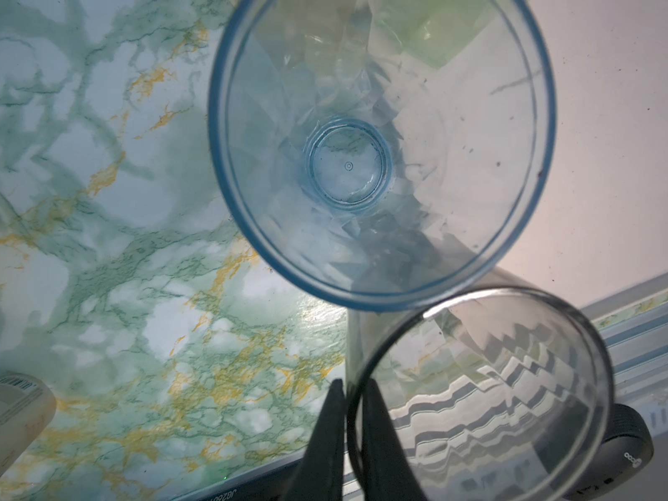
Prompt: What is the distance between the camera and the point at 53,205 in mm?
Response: 201

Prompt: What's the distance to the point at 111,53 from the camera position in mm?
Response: 180

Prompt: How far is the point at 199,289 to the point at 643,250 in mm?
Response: 363

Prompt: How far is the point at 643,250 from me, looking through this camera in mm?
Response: 220

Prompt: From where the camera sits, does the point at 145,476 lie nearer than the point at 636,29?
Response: no

